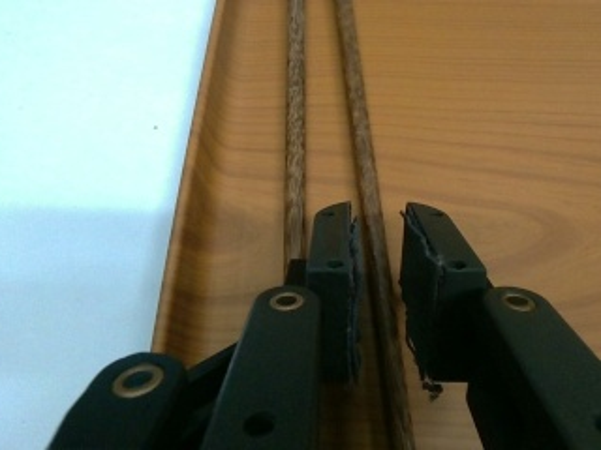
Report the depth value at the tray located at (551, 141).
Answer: Approximately 133 millimetres.
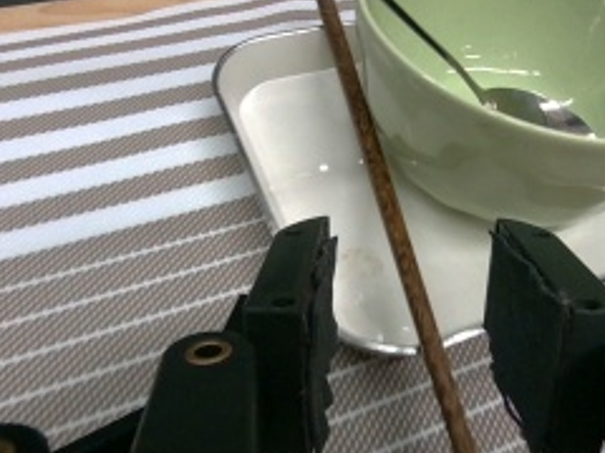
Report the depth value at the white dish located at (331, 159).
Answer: Approximately 208 millimetres.
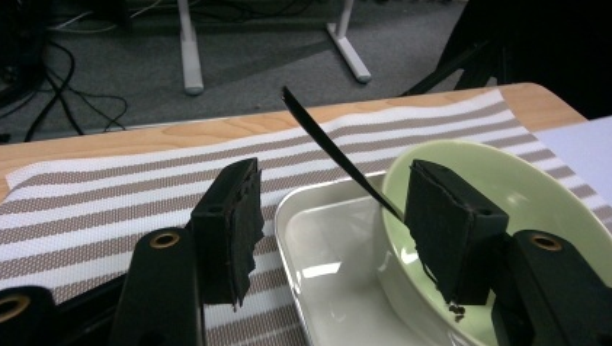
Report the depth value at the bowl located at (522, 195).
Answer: Approximately 184 millimetres.
